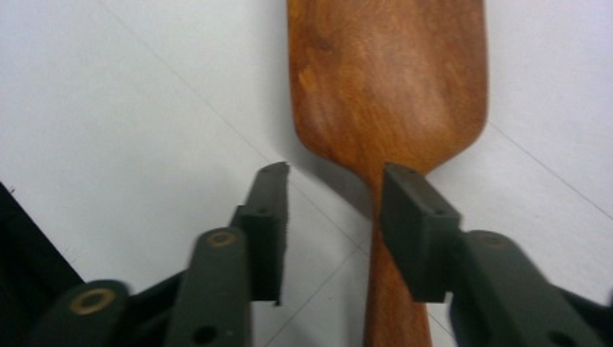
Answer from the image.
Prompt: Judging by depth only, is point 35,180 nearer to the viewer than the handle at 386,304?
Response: no

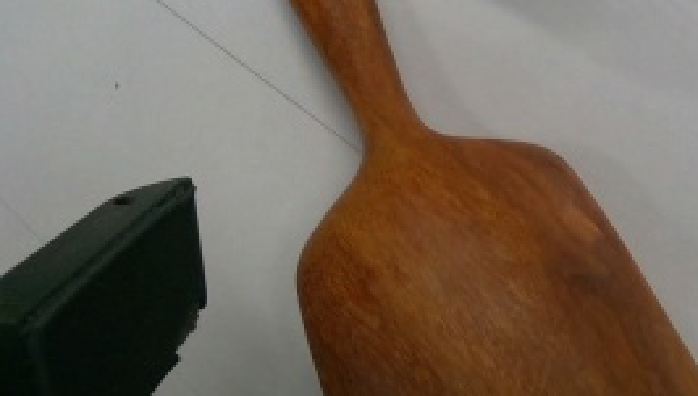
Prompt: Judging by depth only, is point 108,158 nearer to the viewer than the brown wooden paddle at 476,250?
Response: no

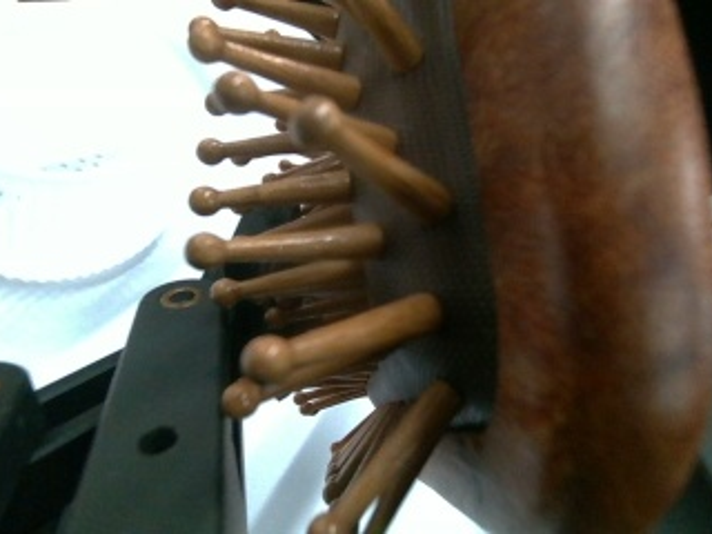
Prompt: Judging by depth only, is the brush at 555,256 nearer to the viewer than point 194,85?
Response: yes

